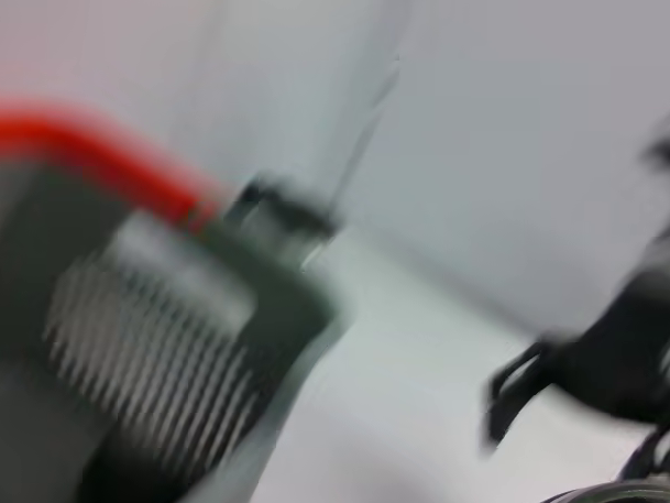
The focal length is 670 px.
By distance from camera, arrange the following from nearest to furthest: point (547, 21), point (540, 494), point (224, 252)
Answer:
point (224, 252) < point (540, 494) < point (547, 21)

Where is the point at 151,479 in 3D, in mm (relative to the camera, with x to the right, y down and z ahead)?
(-123, 152, 447)

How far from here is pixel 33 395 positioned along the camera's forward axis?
478mm

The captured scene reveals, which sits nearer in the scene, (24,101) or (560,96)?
(24,101)

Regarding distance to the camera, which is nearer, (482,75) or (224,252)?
(224,252)

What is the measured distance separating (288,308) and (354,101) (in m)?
0.537

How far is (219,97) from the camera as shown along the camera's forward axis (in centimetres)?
61.6

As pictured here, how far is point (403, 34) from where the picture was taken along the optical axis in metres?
0.851

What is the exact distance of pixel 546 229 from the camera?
0.848m

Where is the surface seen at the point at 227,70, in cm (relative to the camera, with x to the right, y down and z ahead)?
(-9.7, -16.3, 60.7)

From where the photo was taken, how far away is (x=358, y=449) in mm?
596

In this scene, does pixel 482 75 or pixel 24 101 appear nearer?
pixel 24 101

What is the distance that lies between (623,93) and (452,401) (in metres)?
0.399

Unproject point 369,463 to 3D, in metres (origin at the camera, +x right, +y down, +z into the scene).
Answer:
(0.030, 0.185, 0.585)

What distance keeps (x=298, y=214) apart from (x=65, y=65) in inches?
8.62

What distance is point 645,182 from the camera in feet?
2.602

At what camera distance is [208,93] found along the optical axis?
598 millimetres

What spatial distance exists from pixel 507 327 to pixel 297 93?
0.418 m

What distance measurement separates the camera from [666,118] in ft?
2.521

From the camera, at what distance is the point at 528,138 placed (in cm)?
82.7

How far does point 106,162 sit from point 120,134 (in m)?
0.090

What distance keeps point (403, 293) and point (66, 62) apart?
0.557m

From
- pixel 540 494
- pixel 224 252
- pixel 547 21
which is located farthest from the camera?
pixel 547 21
